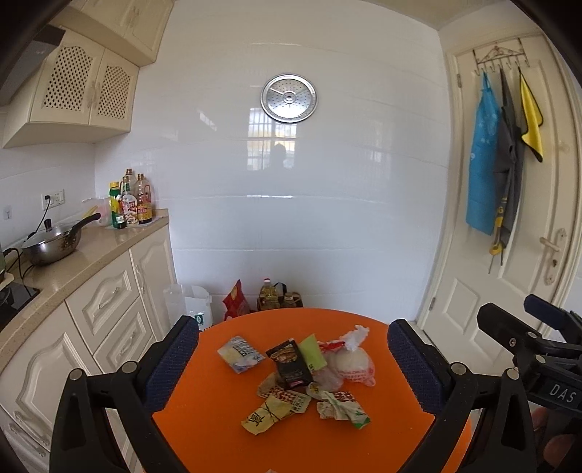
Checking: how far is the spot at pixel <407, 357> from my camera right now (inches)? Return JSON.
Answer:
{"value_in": 3.3}
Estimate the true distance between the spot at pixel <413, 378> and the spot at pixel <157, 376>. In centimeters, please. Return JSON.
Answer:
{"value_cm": 10.5}
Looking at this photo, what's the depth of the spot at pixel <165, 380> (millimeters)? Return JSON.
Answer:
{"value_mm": 68}
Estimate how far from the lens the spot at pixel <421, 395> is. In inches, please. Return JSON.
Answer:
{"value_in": 2.6}
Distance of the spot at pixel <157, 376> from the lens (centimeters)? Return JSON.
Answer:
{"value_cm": 6.4}
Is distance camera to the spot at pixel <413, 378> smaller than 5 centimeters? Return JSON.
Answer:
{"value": false}
